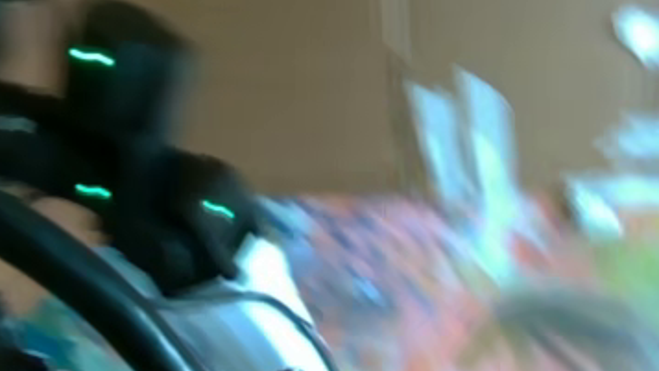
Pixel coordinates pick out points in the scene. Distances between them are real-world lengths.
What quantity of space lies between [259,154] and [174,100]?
63.9cm

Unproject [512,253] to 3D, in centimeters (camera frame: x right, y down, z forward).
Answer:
(27.9, 10.6, 96.0)

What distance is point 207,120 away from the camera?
96.2 centimetres

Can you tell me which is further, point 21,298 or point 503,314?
point 503,314

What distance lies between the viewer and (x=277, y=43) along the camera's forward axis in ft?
2.92

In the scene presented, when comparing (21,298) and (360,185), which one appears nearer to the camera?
(21,298)

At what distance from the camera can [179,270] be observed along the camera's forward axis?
336mm

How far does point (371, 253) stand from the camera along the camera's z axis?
1014 millimetres

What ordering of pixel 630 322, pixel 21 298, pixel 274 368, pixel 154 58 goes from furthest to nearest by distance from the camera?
pixel 630 322 → pixel 21 298 → pixel 274 368 → pixel 154 58

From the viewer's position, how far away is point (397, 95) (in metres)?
0.89

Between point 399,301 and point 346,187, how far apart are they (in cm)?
23.0

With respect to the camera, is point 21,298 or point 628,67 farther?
point 628,67

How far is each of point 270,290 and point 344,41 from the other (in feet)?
1.86

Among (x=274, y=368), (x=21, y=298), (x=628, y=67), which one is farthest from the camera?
(x=628, y=67)

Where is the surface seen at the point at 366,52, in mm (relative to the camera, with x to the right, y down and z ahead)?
(50, -190, 875)

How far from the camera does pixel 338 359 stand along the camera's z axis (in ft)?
3.68

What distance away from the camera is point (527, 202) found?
919mm

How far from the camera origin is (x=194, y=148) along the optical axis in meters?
0.99

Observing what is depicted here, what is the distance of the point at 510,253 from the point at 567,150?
18.3 cm

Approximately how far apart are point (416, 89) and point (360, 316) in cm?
42.1

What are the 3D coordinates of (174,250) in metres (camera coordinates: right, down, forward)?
(-0.088, 0.036, 0.330)

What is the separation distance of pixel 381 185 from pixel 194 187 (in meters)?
0.62

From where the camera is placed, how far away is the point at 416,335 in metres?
1.06
